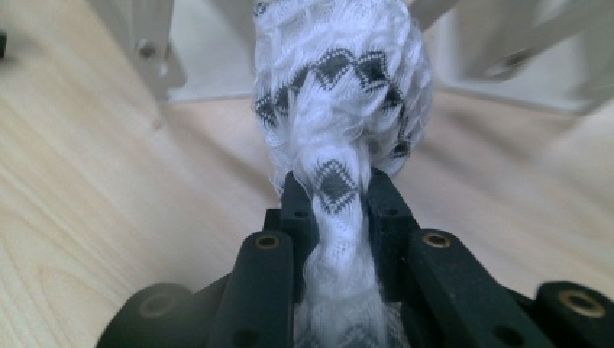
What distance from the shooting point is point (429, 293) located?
6.1 centimetres

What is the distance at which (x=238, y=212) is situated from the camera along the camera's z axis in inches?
5.85

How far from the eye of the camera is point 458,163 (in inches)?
6.28

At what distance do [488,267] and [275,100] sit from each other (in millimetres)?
120

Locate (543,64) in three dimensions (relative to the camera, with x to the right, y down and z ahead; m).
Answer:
(0.138, -0.063, 0.182)

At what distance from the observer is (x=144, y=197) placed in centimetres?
15.1

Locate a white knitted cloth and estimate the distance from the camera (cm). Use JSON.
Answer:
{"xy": [341, 93], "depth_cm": 8.2}

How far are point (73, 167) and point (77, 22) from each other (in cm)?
10.6

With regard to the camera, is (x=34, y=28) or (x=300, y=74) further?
(x=34, y=28)

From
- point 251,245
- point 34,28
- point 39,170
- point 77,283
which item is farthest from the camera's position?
point 34,28

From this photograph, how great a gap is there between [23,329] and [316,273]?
0.442 feet

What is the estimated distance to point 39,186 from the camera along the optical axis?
0.152m

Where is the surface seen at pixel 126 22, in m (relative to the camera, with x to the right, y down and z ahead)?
(-0.070, -0.059, 0.122)

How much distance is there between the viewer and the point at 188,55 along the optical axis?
0.184 m

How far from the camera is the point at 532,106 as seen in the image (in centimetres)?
17.3

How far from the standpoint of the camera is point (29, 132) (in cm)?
16.5

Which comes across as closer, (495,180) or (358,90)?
(358,90)
